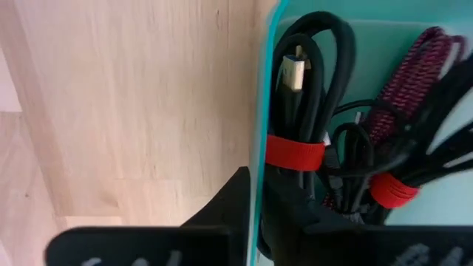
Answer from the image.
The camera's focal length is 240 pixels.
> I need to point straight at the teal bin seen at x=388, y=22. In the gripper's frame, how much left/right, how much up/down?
68 millimeters to the right, 67 millimeters up
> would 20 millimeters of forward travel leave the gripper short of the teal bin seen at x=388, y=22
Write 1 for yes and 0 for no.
1
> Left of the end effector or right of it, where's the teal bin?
Right
